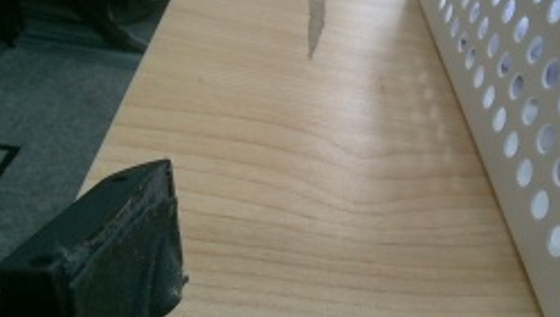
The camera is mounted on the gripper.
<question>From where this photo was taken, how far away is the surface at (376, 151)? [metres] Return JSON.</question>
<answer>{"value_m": 0.191}</answer>
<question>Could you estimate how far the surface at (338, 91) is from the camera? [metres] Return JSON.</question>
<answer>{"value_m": 0.217}</answer>
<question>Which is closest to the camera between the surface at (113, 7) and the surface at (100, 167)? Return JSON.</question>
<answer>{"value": "surface at (100, 167)"}</answer>
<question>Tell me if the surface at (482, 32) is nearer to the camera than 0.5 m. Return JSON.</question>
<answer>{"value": true}</answer>
